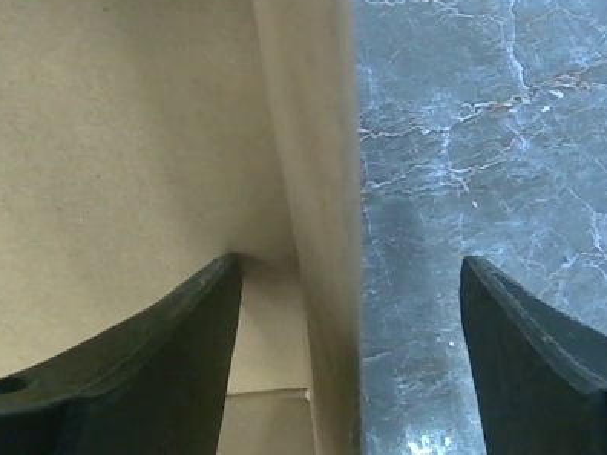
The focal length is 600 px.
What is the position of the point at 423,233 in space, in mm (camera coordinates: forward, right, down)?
(203, 41, 2)

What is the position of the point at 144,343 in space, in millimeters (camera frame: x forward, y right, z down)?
(95, -24, 18)

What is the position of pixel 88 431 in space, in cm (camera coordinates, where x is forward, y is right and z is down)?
(6.9, -2.3, 2.2)

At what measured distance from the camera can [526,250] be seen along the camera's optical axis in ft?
0.66

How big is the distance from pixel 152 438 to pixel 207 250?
7.2cm

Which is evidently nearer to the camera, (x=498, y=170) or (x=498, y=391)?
(x=498, y=391)

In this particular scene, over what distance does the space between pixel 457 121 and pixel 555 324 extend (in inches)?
4.81

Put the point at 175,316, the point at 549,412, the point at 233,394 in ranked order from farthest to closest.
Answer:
the point at 233,394, the point at 175,316, the point at 549,412

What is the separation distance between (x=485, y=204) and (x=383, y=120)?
0.05 meters

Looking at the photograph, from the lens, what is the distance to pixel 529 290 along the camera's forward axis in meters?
0.20

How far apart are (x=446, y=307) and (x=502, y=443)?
94 mm

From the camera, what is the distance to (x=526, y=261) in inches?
7.87

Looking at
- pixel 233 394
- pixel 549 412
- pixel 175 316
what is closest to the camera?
pixel 549 412

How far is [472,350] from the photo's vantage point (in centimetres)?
13.3

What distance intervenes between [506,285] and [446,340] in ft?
0.28

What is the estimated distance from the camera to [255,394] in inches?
7.74

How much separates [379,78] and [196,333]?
129 mm

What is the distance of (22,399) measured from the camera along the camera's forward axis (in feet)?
0.24

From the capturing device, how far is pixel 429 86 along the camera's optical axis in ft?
0.68

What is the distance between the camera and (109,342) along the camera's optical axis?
0.10 m

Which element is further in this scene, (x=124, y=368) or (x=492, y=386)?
(x=492, y=386)

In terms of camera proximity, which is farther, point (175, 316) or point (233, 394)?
point (233, 394)

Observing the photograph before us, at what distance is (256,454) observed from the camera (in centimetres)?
19.4
